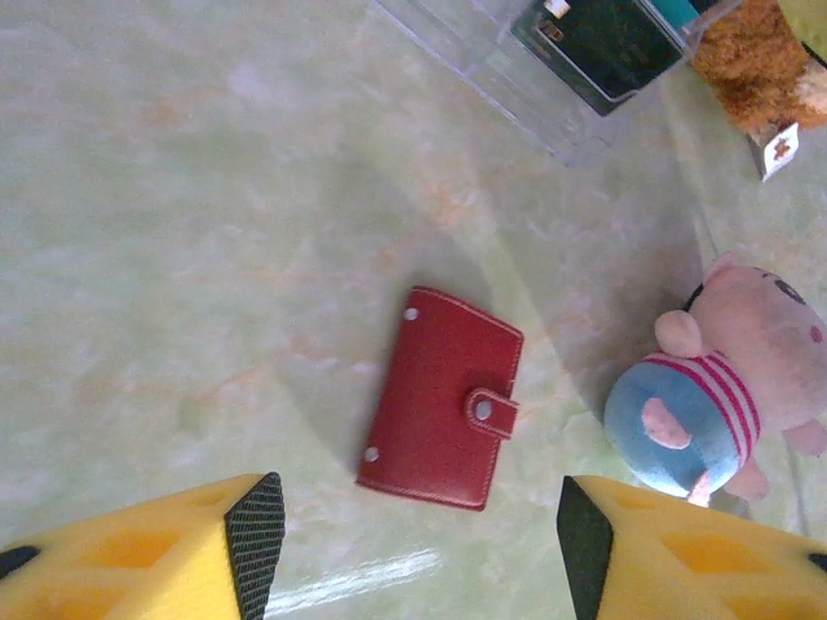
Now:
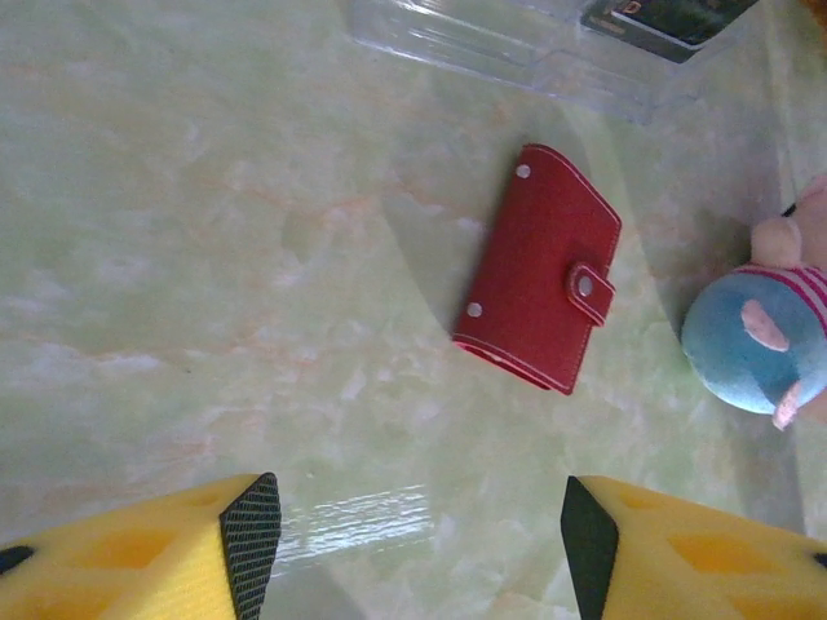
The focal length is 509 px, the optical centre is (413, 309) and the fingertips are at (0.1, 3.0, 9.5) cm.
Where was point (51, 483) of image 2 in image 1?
out of view
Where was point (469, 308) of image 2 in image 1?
[366, 453]
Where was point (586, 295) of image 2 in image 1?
[485, 418]
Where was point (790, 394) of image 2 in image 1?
[697, 486]
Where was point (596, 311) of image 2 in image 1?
[499, 430]
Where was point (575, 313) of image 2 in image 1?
[477, 435]
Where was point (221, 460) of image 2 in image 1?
out of view
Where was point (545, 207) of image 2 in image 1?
[436, 344]
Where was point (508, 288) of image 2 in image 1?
[405, 427]
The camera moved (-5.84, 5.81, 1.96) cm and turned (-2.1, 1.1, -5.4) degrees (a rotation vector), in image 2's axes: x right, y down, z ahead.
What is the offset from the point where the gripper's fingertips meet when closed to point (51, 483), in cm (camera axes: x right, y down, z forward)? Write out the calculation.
Match in image 1: out of view, so can't triangulate
Depth ~ 16.0 cm
Right of the camera = (x - centre x) * depth / focal length = (51 - 413) * 16.0 / 509 = -11.4 cm
Down from the camera = (y - centre y) * depth / focal length = (483 - 309) * 16.0 / 509 = 5.5 cm
Offset = (right, down, depth) - fingertips = (-11.4, 5.5, 16.0) - (0.1, 3.0, 9.5) = (-11.5, 2.5, 6.5) cm
Would the fingertips close on that exact spot? no
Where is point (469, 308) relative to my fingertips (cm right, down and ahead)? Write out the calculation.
Match in image 1: (366, 453)
Lens distortion: small
Without the rotation = (366, 453) rotated by (2.1, -1.1, 5.4) degrees = (344, 428)
Parallax in x = 344 - 469 = -125 px
Pixels from centre = 344 - 413 = -69 px
Depth = (focal length * move right - pixels from centre * move ahead) / parallax = (509 * (-5.84) - (-69) * 1.96) / (-125) = (-2972.56 - (-135.24)) / (-125) = -2837.32 / (-125) = 22.7 cm
Right of the camera = (x - centre x) * depth / focal length = (469 - 413) * 22.7 / 509 = 2.5 cm
Down from the camera = (y - centre y) * depth / focal length = (308 - 309) * 22.7 / 509 = 0.0 cm
Offset = (right, down, depth) - fingertips = (2.5, 0.0, 22.7) - (0.1, 3.0, 9.5) = (2.4, -3.0, 13.2) cm
Would the fingertips close on that exact spot? no
